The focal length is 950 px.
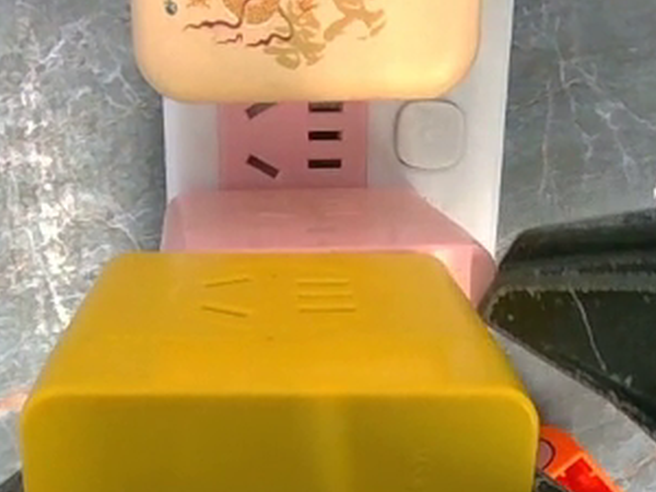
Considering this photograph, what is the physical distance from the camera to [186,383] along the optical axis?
0.104 m

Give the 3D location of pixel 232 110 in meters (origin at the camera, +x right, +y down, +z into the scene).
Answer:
(-0.021, -0.029, 0.212)

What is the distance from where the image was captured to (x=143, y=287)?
133 mm

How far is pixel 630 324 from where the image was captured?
15.0cm

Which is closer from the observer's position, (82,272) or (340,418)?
(340,418)

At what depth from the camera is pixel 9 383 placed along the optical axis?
25.5cm

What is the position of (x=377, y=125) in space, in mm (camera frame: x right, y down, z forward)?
(11, -26, 216)

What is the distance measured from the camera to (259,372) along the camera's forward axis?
10.7cm

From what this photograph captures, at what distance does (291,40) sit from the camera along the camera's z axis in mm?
153

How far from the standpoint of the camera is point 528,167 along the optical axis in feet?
0.845

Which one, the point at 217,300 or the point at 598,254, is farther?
the point at 598,254

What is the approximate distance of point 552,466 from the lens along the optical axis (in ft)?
0.864

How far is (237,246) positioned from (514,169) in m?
0.112

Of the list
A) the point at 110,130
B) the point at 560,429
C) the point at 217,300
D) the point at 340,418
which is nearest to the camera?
the point at 340,418

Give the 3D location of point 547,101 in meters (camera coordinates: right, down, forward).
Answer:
(0.057, -0.037, 0.254)

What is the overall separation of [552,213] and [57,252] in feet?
0.436

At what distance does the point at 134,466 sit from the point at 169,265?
4.6 centimetres

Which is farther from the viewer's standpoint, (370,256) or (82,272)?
(82,272)

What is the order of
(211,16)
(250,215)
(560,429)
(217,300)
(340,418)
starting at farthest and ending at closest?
1. (560,429)
2. (250,215)
3. (211,16)
4. (217,300)
5. (340,418)

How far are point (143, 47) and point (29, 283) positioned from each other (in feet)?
0.383

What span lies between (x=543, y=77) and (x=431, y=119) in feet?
0.167

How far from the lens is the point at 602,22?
250 mm

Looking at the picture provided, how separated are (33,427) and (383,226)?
0.093 metres
